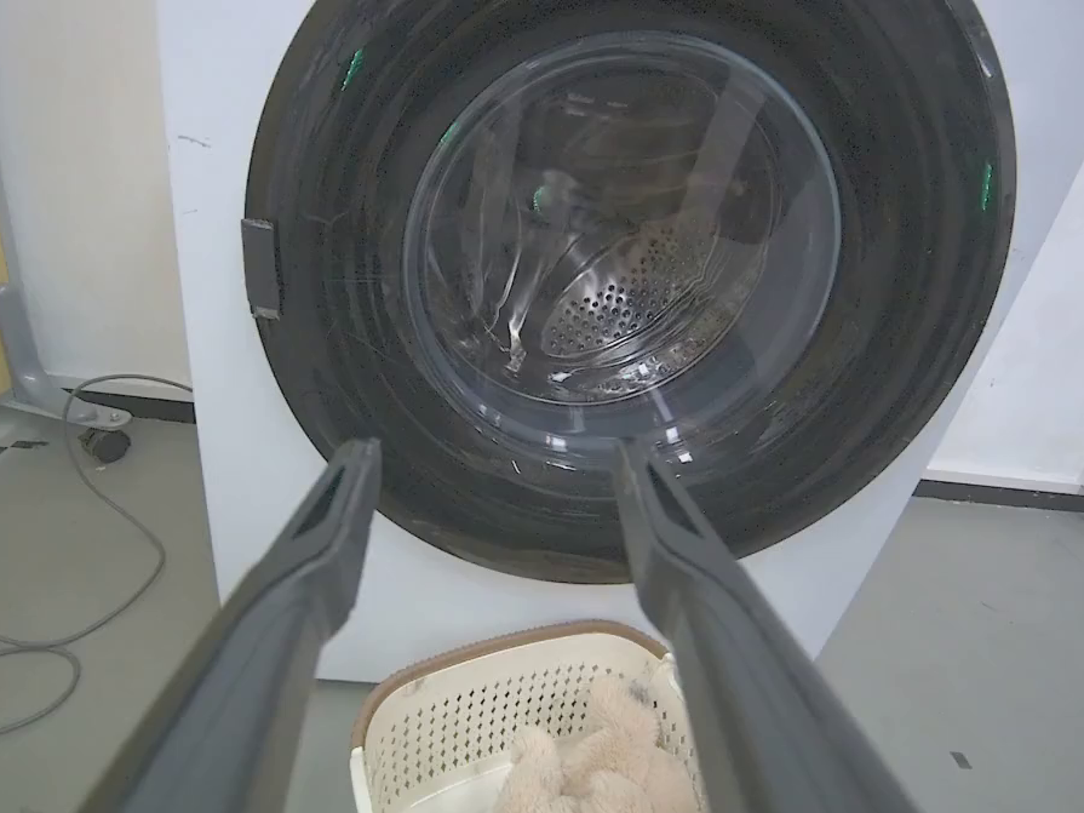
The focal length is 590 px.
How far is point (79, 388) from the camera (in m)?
1.03
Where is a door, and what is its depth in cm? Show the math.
Pixel: (319, 302)
Edges: (280, 292), (996, 292)
Apparent size = 996 - 280 = 716 px
Physical size ≈ 47.7 cm
Distance from the camera = focal length * physical size / apparent size = 590 * 47.7 / 716 = 39.3 cm
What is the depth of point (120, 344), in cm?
101.8
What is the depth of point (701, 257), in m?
0.46
